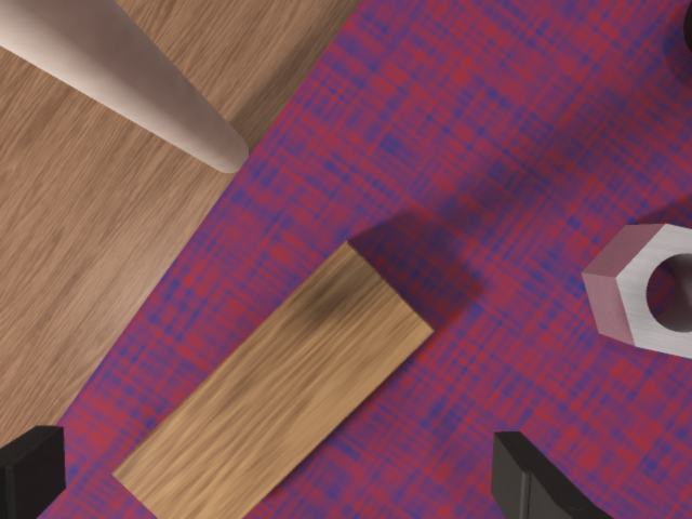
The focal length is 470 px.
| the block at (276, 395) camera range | 14cm. |
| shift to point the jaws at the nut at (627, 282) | Right by 10cm / up by 3cm. |
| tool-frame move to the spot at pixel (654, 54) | Right by 12cm / up by 10cm / forward by 7cm. |
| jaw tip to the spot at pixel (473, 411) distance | 9cm. |
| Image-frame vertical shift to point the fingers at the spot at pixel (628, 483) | Down. |
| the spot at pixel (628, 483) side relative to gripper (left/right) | Right. |
